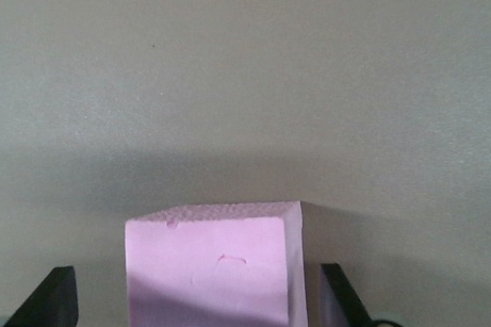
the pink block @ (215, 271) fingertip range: 25 millimeters
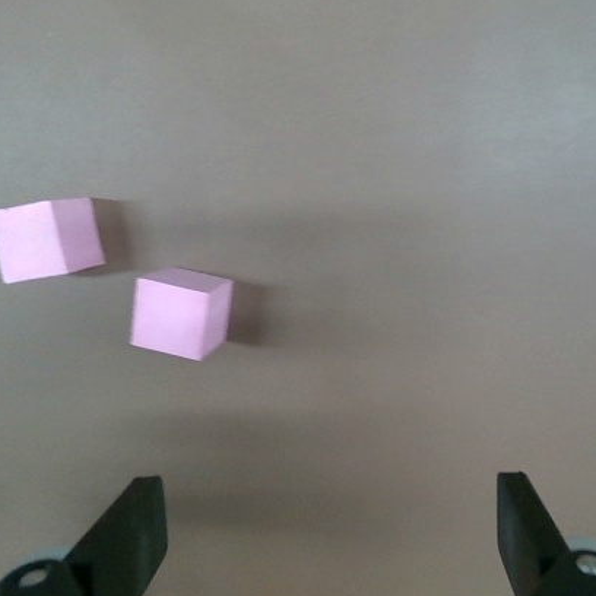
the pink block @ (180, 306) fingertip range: 339 millimeters
